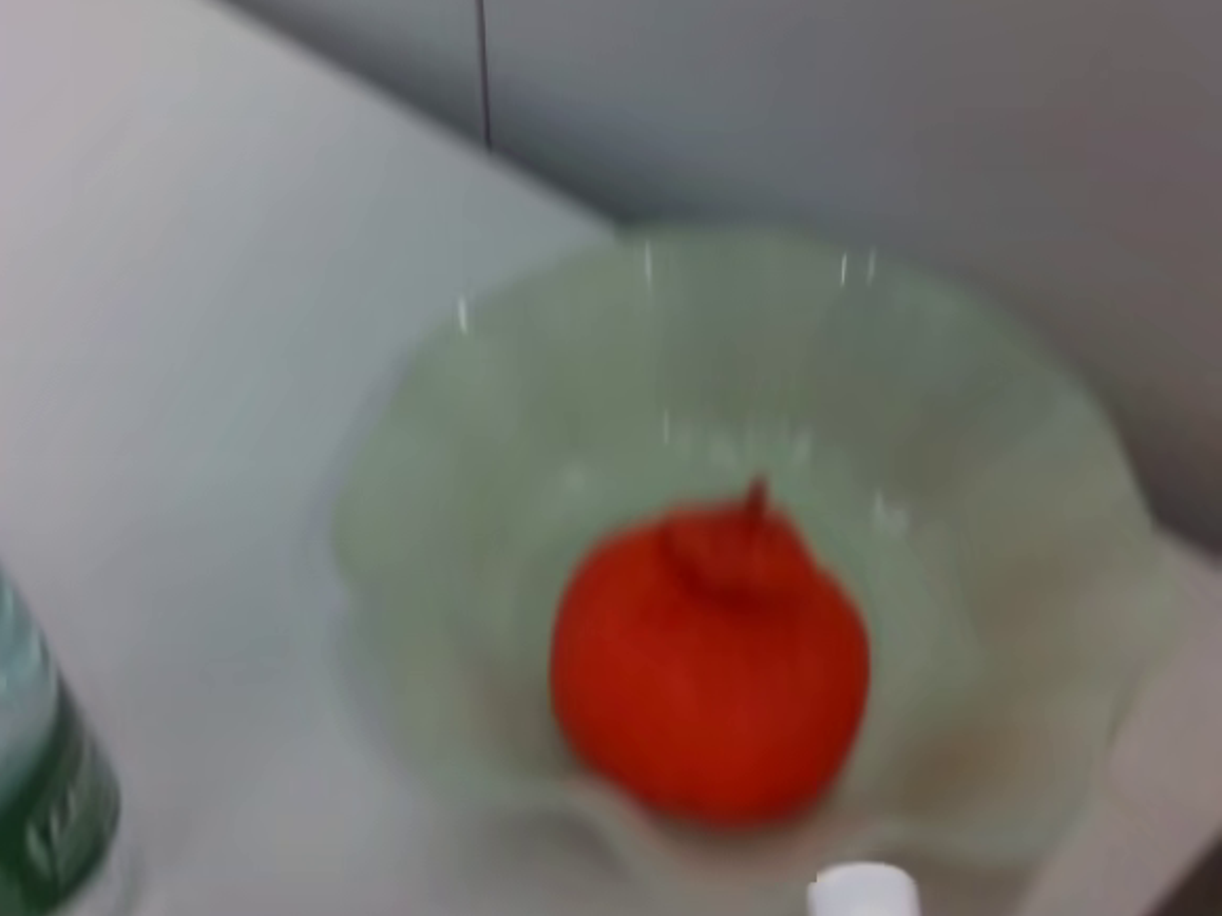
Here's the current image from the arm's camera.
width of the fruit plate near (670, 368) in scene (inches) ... 8.0
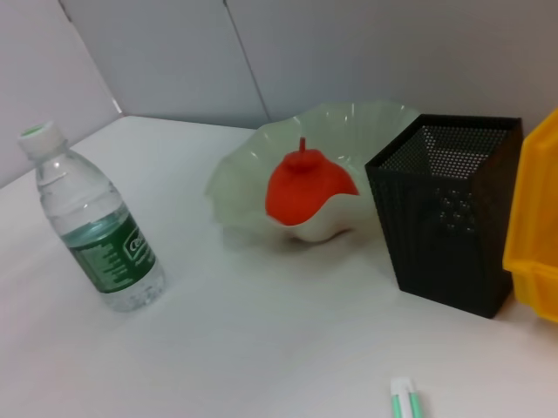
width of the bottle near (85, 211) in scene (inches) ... 2.2
